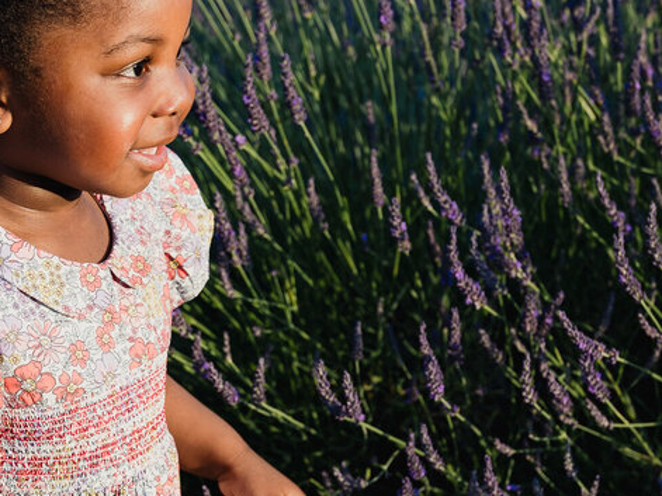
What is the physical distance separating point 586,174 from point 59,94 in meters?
1.11

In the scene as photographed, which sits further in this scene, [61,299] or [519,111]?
[519,111]

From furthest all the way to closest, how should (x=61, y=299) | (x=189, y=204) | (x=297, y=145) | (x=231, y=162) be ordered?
(x=297, y=145) → (x=231, y=162) → (x=189, y=204) → (x=61, y=299)

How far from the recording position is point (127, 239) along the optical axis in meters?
1.47

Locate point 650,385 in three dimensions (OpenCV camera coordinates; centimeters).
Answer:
(49, 21, 207)

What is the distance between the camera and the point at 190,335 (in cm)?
186

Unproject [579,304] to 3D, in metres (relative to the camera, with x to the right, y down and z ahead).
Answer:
(0.38, 0.09, 2.09)

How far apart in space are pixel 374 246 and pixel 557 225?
12.0 inches

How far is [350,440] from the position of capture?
2.03m

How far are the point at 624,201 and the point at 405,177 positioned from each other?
35 centimetres

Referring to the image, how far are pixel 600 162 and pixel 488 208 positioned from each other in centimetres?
46

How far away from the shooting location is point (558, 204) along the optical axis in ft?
7.24

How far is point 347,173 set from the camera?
227cm

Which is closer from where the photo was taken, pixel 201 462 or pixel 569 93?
pixel 201 462

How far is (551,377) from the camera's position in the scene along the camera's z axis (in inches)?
65.3

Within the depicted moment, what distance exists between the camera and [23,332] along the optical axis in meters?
1.29

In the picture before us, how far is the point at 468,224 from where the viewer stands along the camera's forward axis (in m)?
2.12

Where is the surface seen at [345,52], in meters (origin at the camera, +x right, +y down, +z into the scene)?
(0.03, -0.37, 2.54)

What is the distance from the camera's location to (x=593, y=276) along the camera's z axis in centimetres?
210

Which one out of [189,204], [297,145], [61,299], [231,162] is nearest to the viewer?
[61,299]

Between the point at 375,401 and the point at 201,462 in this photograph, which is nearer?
the point at 201,462

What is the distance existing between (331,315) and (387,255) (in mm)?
133

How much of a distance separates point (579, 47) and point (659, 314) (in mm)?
560
